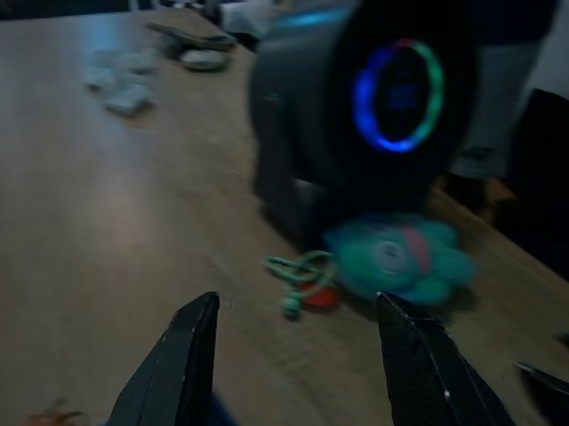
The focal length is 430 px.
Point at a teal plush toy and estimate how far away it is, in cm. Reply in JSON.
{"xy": [406, 256], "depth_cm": 27.1}
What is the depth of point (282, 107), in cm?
27.5
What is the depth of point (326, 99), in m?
0.25
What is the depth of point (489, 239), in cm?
35.2
